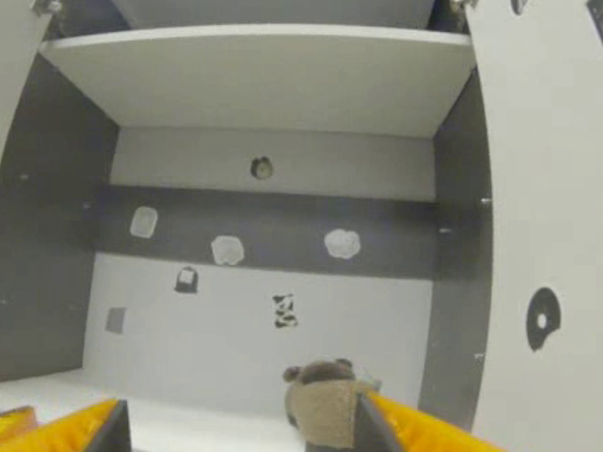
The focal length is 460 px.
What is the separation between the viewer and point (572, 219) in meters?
0.217

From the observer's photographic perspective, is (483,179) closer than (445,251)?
Yes

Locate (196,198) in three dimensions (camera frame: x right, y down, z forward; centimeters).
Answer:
(-15.6, -4.6, 64.6)

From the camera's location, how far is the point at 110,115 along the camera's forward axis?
0.629 meters

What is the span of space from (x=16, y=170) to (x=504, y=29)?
1.670ft

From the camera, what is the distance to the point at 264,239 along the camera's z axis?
63.0 cm

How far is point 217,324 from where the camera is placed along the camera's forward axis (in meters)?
0.607

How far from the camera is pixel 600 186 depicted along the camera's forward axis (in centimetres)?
18.9

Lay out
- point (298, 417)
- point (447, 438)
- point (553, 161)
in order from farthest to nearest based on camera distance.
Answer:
1. point (298, 417)
2. point (553, 161)
3. point (447, 438)

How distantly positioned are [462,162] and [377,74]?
0.149m

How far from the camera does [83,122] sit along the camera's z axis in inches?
21.91

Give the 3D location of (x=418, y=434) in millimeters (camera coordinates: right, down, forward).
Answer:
(37, 71, 119)

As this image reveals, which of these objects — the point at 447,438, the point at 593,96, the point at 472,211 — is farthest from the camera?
the point at 472,211

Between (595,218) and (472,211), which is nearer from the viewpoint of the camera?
(595,218)

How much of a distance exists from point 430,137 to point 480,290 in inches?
13.32

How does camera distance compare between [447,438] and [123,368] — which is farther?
[123,368]

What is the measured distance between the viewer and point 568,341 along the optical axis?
0.204m

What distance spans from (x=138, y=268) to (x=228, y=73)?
13.57 inches

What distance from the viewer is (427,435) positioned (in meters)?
0.116

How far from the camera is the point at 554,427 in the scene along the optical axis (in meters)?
0.193

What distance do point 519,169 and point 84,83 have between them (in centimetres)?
52.9

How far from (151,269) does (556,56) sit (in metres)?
0.584

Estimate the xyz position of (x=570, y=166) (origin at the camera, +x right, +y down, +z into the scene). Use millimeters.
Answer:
(156, -37, 222)
